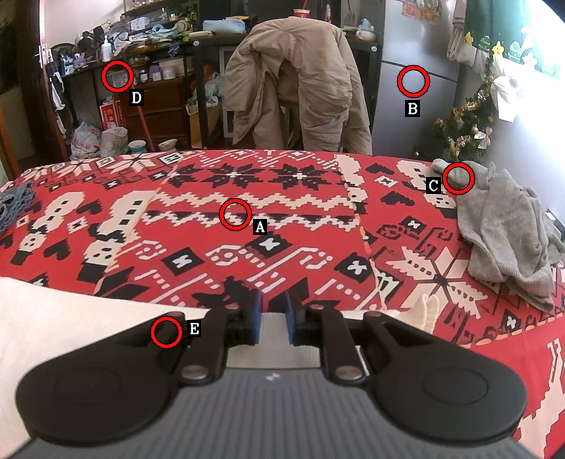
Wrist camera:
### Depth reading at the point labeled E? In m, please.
0.073

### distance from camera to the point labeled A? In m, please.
0.255

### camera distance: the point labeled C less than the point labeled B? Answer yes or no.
yes

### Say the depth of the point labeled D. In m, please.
1.288

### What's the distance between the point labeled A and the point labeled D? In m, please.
1.765

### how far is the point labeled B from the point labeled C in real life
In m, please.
1.208

